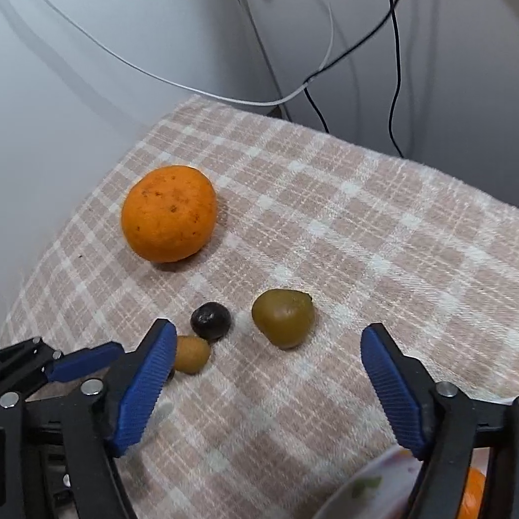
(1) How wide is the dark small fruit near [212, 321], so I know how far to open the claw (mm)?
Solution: 25 mm
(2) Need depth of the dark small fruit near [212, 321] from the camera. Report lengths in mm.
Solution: 177 mm
